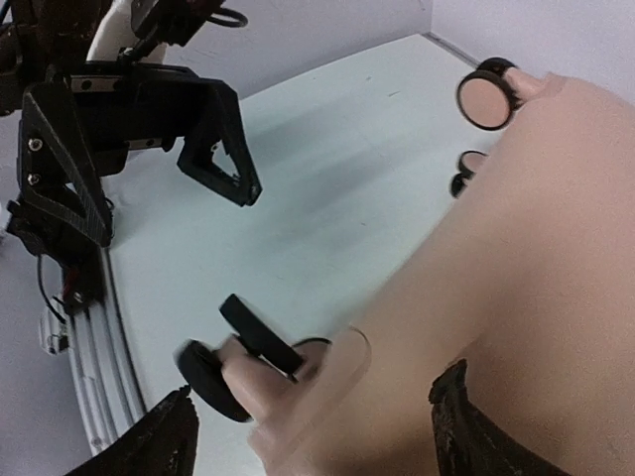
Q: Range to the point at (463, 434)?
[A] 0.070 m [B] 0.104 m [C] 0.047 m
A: [A]
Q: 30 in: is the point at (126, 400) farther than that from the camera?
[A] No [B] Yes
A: [A]
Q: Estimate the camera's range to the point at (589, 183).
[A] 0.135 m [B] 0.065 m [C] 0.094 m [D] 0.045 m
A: [A]
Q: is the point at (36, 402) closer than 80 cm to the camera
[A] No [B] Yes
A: [B]
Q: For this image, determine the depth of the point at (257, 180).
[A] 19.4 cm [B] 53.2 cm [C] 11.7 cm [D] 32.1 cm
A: [A]
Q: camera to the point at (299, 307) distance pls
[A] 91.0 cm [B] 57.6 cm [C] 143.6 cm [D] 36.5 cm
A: [D]
